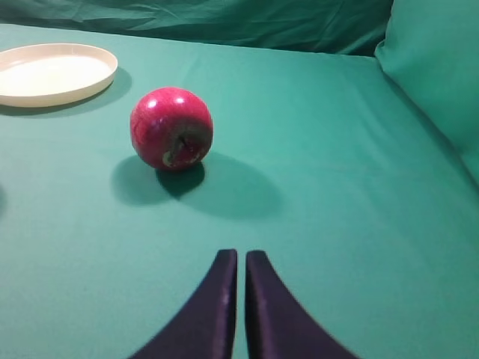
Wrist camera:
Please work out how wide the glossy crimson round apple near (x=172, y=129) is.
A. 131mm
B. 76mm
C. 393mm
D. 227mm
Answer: B. 76mm
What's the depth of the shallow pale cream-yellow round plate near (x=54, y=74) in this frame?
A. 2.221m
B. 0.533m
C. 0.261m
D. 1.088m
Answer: B. 0.533m
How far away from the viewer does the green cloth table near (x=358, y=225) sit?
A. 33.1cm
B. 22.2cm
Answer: A. 33.1cm
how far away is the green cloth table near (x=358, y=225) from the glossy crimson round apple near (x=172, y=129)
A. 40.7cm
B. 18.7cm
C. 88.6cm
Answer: B. 18.7cm
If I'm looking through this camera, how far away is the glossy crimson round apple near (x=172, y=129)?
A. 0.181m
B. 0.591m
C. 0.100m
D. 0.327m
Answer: D. 0.327m
